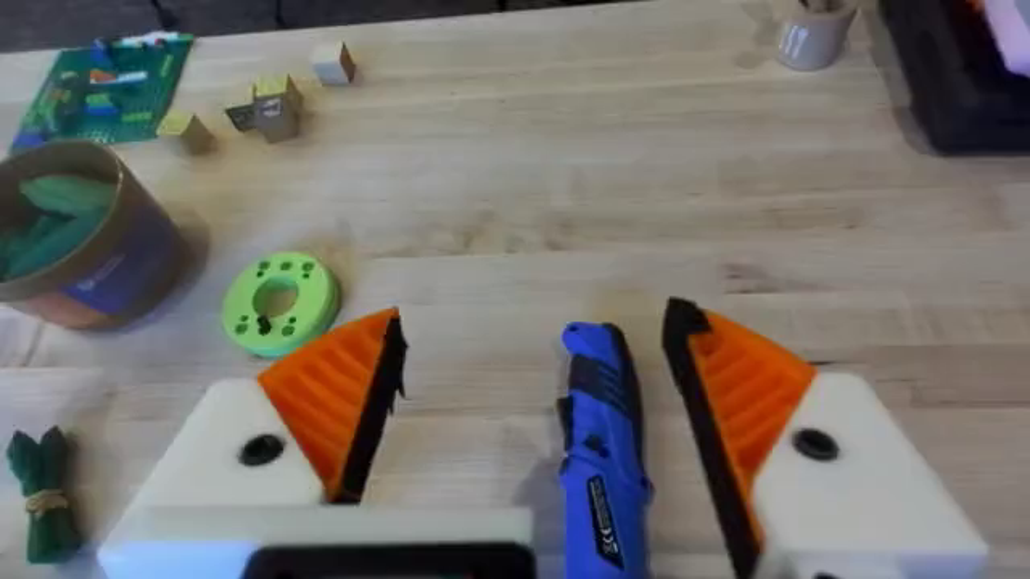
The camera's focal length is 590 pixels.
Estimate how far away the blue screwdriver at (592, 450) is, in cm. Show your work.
Actual size: about 4.8 cm
Edge pixels: (565, 450), (641, 450)
Size in the image = 641 - 565 = 76 px
Depth = focal length * actual size / size in the image = 590 * 4.8 / 76 = 37.3 cm
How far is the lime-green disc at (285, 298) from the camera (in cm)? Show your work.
Actual size: about 9.2 cm
Edge pixels: (228, 332), (332, 272)
Size in the image = sqrt((332 - 228)^2 + (332 - 272)^2) = 120 px
Depth = focal length * actual size / size in the image = 590 * 9.2 / 120 = 45.2 cm
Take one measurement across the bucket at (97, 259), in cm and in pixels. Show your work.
Actual size: about 14.7 cm
Edge pixels: (92, 143), (92, 327)
Size in the image = 327 - 143 = 184 px
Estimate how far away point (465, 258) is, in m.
0.494
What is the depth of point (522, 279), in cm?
47.8
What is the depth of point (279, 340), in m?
0.451
